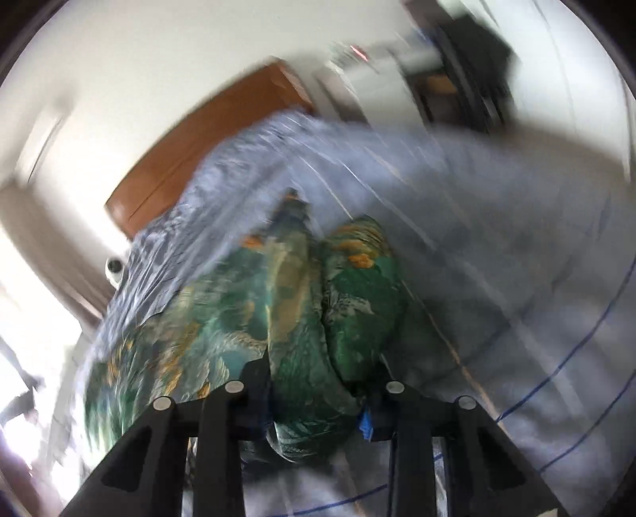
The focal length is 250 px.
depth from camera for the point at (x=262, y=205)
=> roughly 53.3 centimetres
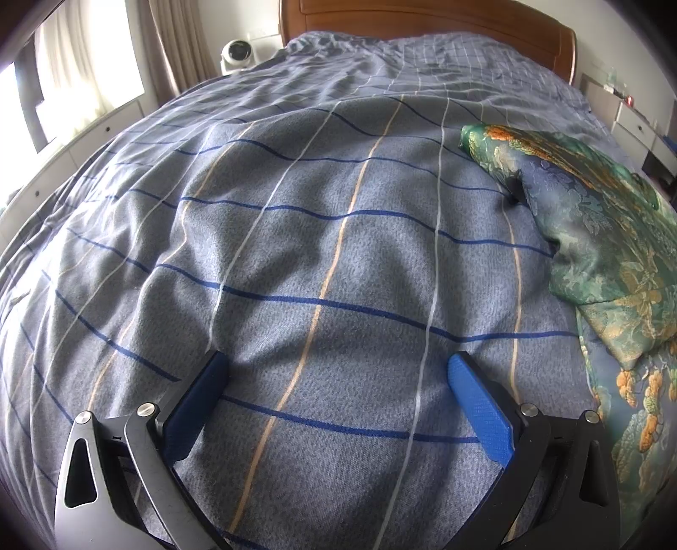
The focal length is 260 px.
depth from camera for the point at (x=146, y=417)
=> roughly 5.5 centimetres
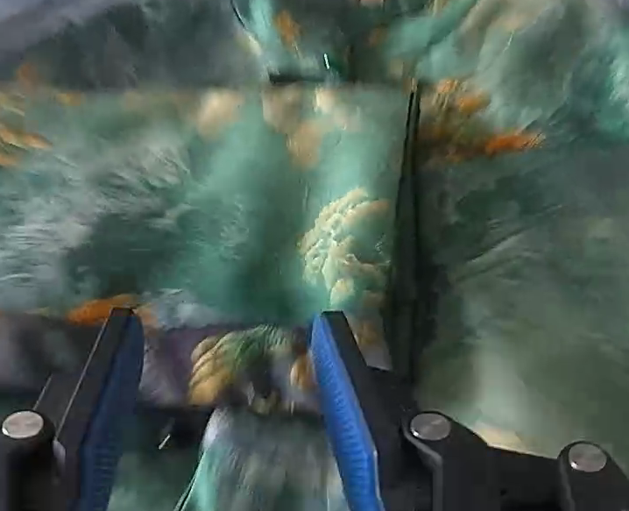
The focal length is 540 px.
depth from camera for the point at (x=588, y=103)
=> roughly 22.6 centimetres
